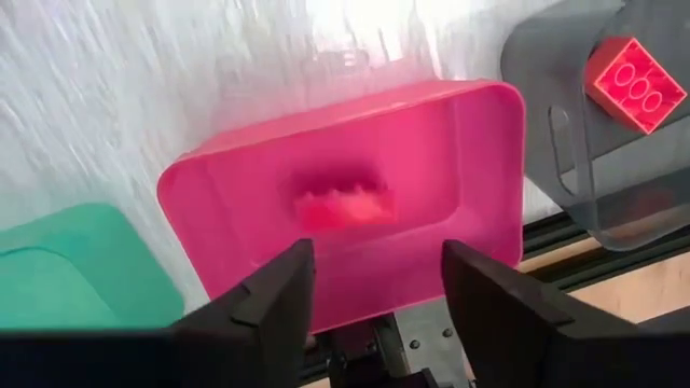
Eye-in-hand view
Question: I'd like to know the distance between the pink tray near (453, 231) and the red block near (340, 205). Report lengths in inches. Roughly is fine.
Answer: 4 in

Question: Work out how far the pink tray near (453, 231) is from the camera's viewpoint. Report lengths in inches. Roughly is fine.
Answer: 11 in

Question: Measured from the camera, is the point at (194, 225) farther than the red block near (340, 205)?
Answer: no

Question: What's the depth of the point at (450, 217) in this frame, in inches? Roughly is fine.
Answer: 11 in

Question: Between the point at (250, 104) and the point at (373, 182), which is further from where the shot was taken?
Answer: the point at (373, 182)

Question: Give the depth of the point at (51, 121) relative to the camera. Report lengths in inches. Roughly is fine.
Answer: 8 in

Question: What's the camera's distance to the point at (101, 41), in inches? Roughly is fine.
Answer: 8 in

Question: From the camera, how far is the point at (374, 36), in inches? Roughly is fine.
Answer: 8 in

